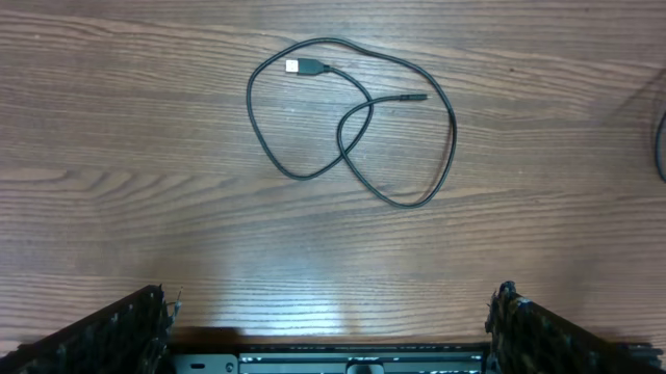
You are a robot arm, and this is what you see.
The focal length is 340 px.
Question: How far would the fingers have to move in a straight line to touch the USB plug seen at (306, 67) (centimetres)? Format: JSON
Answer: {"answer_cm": 32.0}

